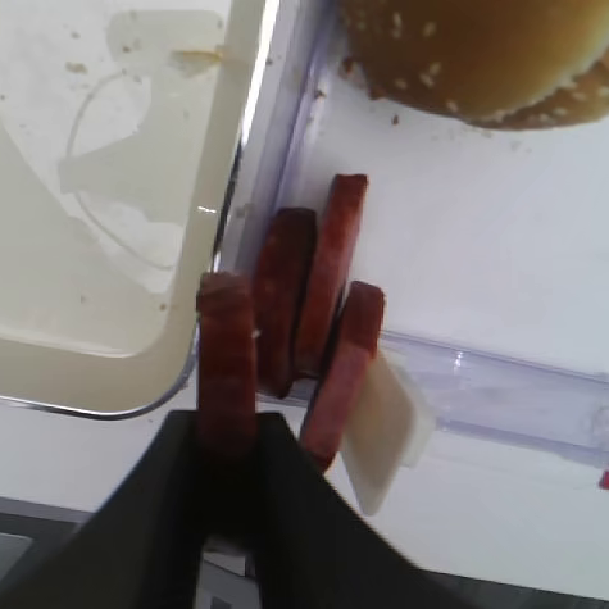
At full length, the thin round reddish-brown meat patties measures close to 34 mm.
Seen from the camera, the thin round reddish-brown meat patties lies at a depth of 102 mm.
